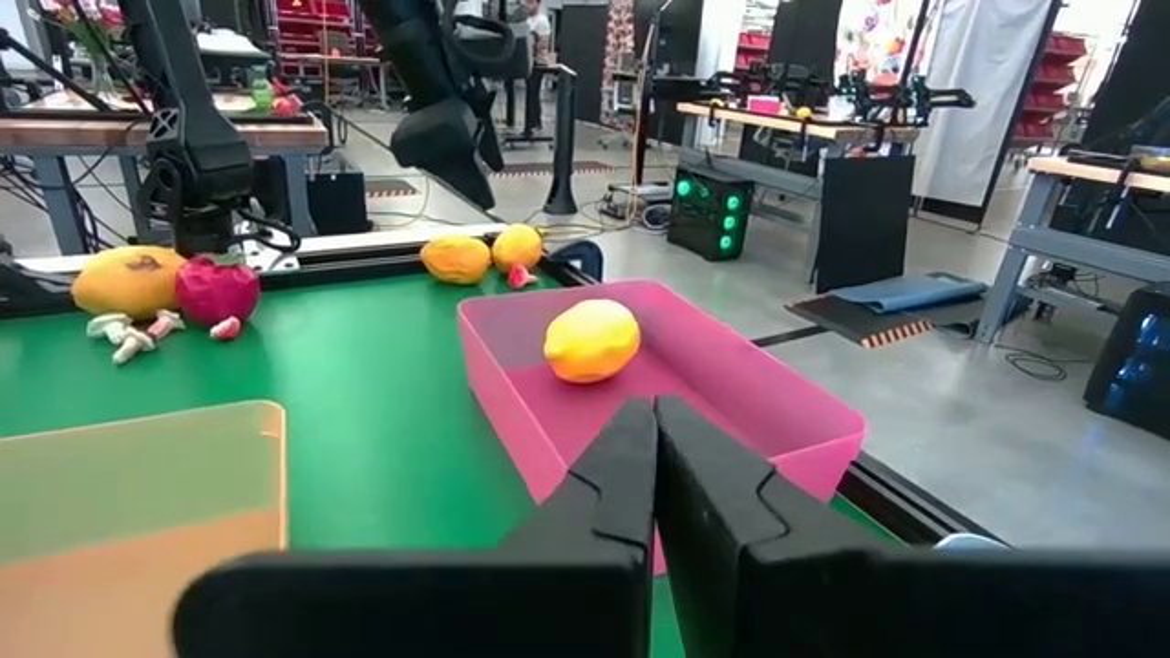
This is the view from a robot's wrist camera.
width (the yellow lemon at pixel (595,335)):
7.9 centimetres
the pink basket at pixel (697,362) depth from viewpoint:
48.1 centimetres
